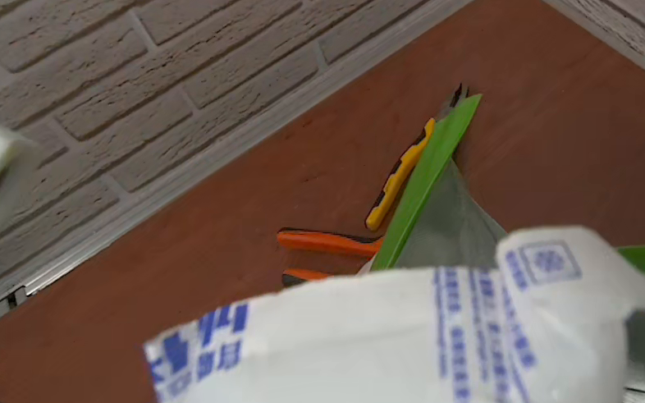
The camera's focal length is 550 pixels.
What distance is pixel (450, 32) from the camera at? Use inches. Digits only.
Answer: 23.5
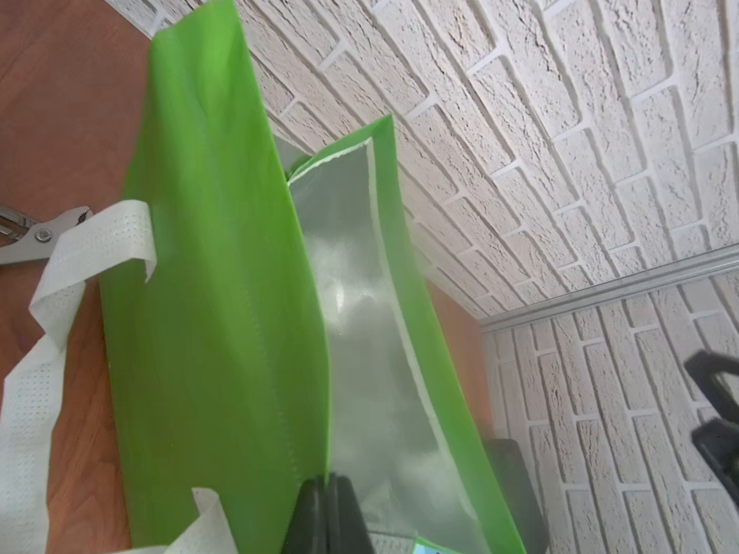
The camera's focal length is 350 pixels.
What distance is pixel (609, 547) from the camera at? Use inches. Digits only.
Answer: 26.6
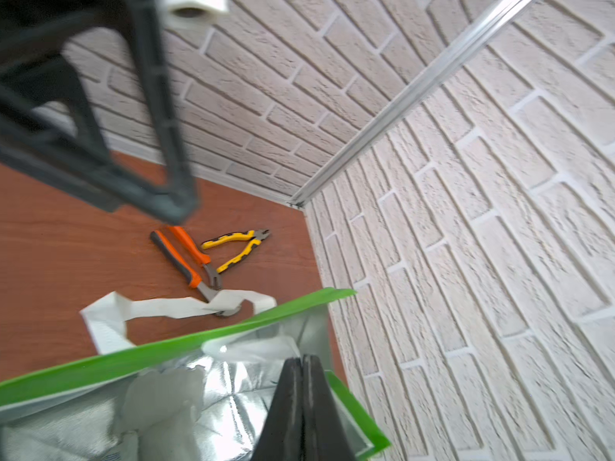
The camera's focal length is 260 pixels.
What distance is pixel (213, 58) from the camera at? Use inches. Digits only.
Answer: 16.8
